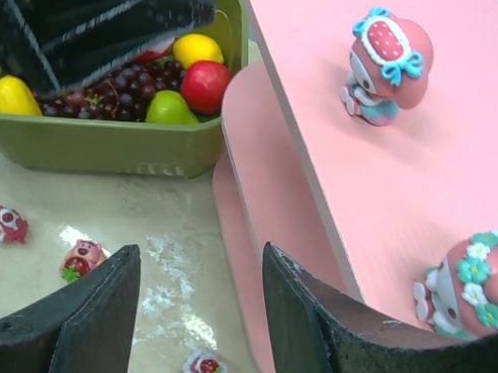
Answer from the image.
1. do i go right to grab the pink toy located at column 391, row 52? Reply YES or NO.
YES.
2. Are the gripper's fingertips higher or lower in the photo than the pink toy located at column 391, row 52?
Lower.
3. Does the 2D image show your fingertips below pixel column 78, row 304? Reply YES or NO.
NO.
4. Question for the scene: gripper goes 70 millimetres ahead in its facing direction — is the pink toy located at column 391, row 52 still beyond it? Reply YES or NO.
YES.
